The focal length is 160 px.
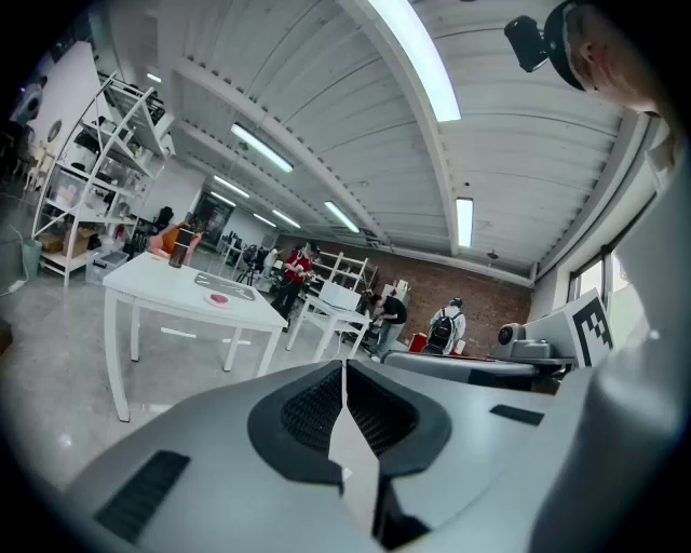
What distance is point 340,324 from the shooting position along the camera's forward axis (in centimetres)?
199.3

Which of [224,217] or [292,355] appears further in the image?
[224,217]

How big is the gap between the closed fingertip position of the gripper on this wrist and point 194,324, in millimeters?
2208

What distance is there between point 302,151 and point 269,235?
4.685 meters

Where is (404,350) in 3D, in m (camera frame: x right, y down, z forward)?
(1.393, 1.709, 3.481)

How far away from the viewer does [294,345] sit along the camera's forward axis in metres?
2.231

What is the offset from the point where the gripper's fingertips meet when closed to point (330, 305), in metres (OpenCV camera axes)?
(-0.175, 0.298, 1.904)

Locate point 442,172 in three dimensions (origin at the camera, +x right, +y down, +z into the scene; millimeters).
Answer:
(1145, -1230, 1552)

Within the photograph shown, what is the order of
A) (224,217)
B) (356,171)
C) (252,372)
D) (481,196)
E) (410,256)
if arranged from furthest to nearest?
(224,217) → (410,256) → (356,171) → (481,196) → (252,372)

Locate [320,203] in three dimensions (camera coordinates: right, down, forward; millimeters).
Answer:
(-680, -2071, 4340)

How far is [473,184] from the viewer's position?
5.368 ft

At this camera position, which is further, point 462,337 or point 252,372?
point 462,337

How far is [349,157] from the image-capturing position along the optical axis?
2.268 m

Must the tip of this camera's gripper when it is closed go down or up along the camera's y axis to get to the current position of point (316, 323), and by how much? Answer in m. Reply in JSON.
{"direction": "down", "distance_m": 0.498}

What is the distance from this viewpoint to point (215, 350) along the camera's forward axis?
1271 millimetres

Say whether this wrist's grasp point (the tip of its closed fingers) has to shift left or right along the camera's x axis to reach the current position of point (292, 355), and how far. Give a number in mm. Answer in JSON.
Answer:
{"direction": "left", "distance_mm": 675}

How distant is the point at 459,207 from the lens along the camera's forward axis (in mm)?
1753

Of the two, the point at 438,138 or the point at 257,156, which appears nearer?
the point at 438,138

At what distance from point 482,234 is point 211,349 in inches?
168.76

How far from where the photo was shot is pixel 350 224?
3.888 m

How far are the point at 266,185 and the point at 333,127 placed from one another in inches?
134.85

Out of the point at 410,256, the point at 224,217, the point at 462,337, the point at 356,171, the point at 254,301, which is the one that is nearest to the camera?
the point at 254,301

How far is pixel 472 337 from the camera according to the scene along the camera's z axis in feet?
9.383

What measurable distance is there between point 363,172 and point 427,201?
47.58 inches

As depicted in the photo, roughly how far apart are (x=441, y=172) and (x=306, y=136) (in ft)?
6.780

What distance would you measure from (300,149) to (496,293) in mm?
4796

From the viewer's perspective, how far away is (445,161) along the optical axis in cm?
152.1
